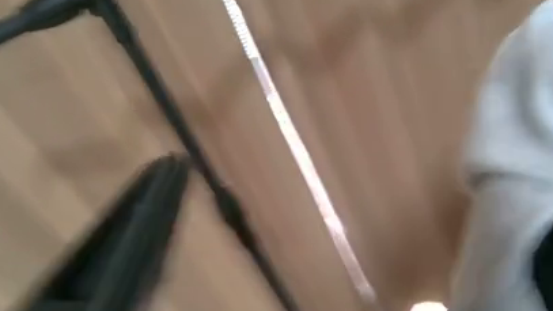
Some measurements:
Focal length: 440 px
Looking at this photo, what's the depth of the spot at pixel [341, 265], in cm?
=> The spot at pixel [341, 265] has a depth from the camera of 94.5 centimetres.
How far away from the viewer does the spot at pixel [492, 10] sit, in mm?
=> In camera coordinates, the spot at pixel [492, 10] has a depth of 760 millimetres.
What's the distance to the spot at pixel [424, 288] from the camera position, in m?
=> Looking through the camera, the spot at pixel [424, 288] is about 1.034 metres away.
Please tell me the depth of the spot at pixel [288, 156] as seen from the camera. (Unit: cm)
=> From the viewpoint of this photo, the spot at pixel [288, 156] is 80.7 centimetres away.
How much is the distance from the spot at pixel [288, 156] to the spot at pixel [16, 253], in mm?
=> Taking depth into account, the spot at pixel [288, 156] and the spot at pixel [16, 253] are 487 millimetres apart.
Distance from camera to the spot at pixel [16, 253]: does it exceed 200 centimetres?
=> nope
